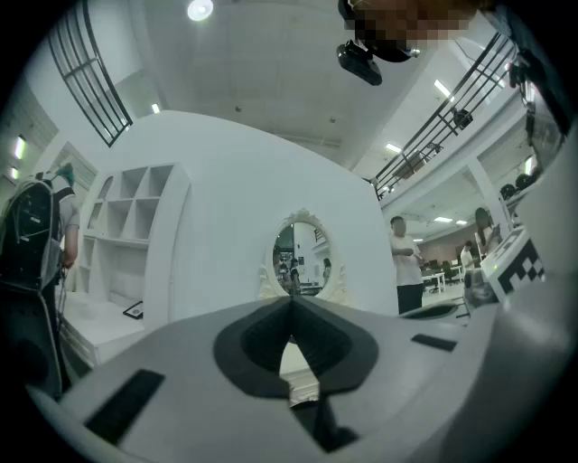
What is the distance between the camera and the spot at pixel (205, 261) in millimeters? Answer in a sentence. The depth is 854 mm.
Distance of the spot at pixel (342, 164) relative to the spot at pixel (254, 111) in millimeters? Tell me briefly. Best guess: 4102 mm.
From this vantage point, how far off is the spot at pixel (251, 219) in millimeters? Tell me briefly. Estimated at 1020 mm.
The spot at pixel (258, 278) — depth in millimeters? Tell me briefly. Approximately 881 mm.
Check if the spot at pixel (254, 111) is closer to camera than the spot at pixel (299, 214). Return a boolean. false
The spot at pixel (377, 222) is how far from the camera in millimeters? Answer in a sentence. I'd estimate 1234 mm.
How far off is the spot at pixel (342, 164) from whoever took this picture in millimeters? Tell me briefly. Around 5452 mm.
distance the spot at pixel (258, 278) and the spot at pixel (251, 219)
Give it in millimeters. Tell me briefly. Around 439 mm, point to point.
